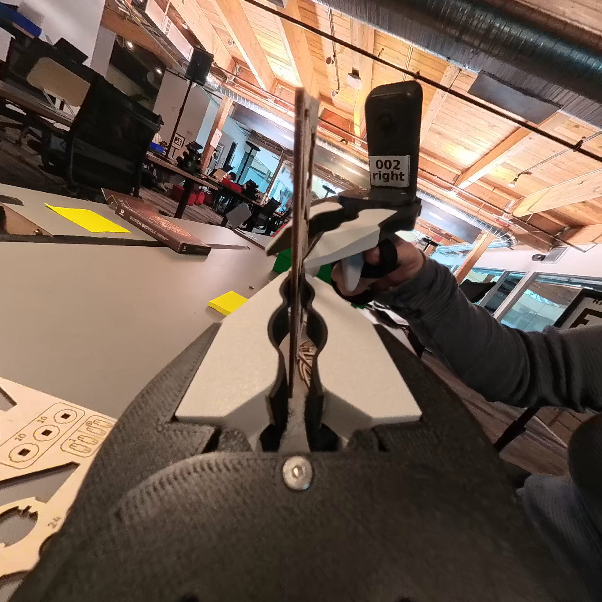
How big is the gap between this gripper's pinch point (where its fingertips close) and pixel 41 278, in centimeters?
24.5

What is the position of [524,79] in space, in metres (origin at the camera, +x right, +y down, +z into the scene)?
(1.725, -1.716, 1.954)

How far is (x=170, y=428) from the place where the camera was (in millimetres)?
62

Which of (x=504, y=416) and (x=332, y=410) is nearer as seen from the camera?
(x=332, y=410)

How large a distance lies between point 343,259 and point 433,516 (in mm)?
156

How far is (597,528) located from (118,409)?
1.384ft

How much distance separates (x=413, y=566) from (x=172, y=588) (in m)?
0.037

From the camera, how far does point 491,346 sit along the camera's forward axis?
0.963 ft

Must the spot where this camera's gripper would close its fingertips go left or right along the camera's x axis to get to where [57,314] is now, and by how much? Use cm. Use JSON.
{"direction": "left", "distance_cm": 19.3}

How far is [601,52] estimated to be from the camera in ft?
5.575

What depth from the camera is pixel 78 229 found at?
0.349 meters

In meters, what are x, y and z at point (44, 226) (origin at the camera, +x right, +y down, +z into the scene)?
(-0.317, -0.092, 0.312)

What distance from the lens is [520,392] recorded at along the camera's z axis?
31.0 cm

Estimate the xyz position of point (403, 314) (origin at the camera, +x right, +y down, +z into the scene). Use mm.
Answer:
(117, 15, 287)

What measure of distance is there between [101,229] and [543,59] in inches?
116.74

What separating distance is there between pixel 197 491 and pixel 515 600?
0.171 ft

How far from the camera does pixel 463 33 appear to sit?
75.14 inches

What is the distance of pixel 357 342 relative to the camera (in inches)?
3.44

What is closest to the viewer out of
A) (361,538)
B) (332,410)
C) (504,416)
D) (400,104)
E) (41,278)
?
(361,538)

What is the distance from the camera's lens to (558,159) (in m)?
3.786

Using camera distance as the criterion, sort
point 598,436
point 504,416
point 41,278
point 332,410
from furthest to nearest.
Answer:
1. point 504,416
2. point 598,436
3. point 41,278
4. point 332,410

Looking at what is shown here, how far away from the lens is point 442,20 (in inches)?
75.09

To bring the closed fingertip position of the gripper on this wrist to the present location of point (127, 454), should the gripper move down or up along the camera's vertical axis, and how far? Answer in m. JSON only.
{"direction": "down", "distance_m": 0.049}

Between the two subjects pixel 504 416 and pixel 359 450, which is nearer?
pixel 359 450

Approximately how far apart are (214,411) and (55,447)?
12.2cm

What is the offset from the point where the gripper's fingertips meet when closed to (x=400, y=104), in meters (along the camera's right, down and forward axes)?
(0.078, -0.140, 0.047)

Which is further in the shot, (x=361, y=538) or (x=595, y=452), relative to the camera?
(x=595, y=452)
